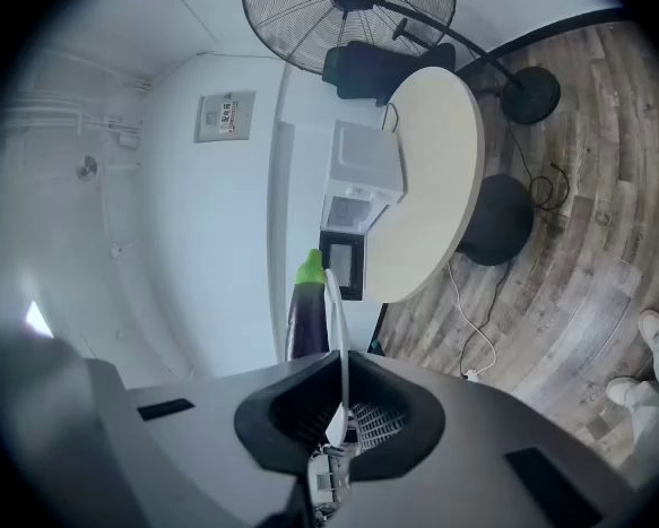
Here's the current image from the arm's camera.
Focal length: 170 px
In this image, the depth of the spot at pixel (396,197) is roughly 50.9 centimetres.
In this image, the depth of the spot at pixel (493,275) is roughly 74.5 centimetres.
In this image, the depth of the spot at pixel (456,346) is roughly 95.8 centimetres.
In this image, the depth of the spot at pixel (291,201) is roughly 156.1 centimetres.
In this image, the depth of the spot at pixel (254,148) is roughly 123.5 centimetres.
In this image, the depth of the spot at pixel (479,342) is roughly 77.1 centimetres.
